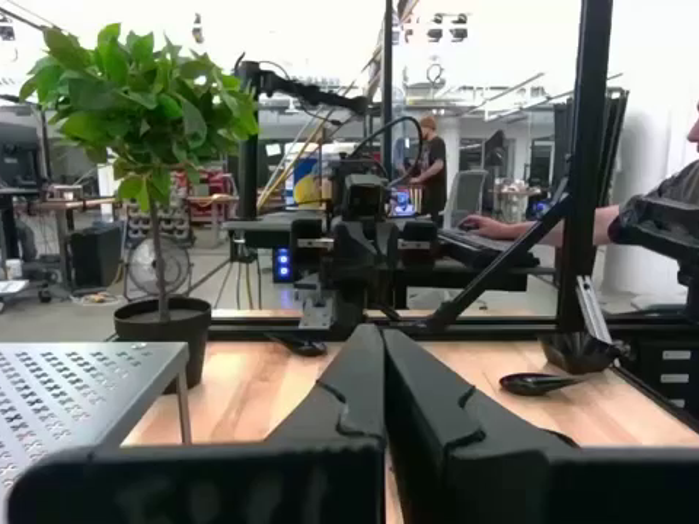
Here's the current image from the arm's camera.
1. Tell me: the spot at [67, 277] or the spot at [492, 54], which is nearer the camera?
The spot at [67, 277] is the nearer one.
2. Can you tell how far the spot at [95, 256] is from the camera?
I'd say 376 cm.
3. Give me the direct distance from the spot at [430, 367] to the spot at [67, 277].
They're about 429 cm apart.
